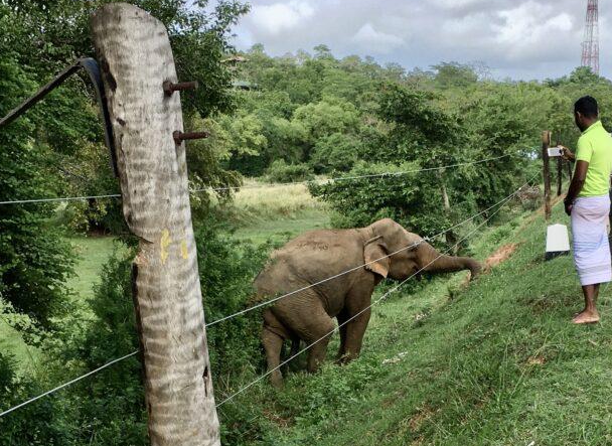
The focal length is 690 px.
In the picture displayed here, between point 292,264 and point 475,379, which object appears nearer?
point 475,379

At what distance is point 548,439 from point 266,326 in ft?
20.1

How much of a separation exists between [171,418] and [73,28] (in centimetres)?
1177

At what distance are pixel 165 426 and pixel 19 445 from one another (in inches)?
168

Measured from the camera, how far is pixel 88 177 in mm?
17227

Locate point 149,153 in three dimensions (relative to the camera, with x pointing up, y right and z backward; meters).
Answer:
(0.35, -0.80, -3.51)

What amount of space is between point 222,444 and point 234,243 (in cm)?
303

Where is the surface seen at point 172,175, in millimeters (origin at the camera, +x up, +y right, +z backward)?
(248, -696, -3601)

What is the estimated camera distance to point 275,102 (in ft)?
200

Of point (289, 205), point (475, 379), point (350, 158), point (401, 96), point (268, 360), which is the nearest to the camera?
point (475, 379)

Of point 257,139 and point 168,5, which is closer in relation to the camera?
point 168,5

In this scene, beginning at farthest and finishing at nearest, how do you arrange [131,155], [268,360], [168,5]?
[168,5], [268,360], [131,155]

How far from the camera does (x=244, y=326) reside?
951 centimetres

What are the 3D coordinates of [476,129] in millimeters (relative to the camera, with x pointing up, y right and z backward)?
(3906, 7119, -28388)

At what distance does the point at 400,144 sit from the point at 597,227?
13.2 meters

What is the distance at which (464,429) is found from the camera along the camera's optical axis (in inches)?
210

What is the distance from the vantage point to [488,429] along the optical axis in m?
4.99

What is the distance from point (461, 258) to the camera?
1221cm

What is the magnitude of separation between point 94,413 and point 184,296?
4606mm

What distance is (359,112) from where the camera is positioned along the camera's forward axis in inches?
2225

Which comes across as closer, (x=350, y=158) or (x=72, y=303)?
(x=72, y=303)

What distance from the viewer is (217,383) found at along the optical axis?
28.1ft

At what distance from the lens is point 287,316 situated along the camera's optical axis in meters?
10.1
